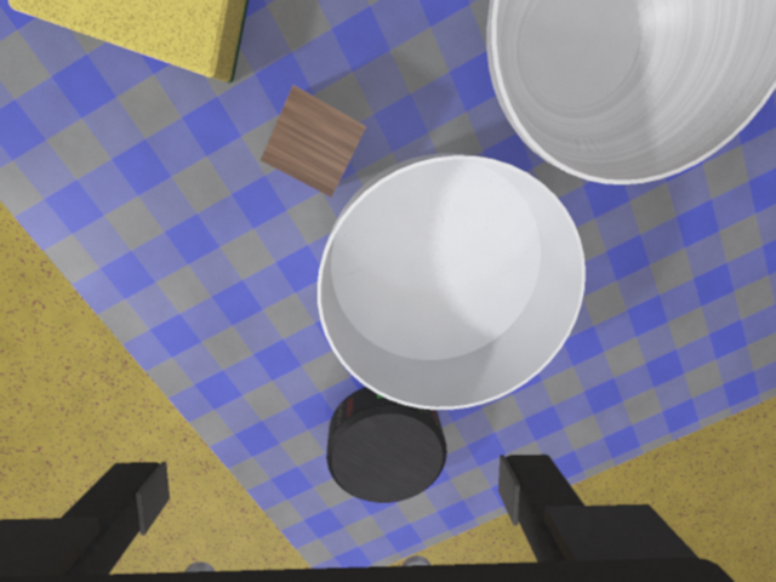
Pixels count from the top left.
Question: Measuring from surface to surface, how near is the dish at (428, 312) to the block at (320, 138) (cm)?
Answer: 0.9

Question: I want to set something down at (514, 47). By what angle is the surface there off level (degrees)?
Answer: 47

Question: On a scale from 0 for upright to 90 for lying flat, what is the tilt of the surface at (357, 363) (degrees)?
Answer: 1

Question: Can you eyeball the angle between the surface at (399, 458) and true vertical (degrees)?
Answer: 90

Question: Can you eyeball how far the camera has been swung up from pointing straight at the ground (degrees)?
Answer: 21

